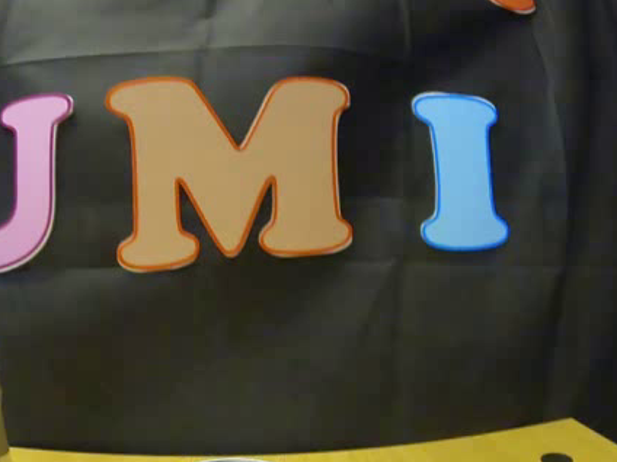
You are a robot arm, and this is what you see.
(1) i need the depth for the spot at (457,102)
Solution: around 0.662 m
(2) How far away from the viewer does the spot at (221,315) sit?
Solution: around 0.629 m
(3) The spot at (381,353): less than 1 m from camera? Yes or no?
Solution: yes
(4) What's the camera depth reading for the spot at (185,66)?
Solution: around 0.626 m
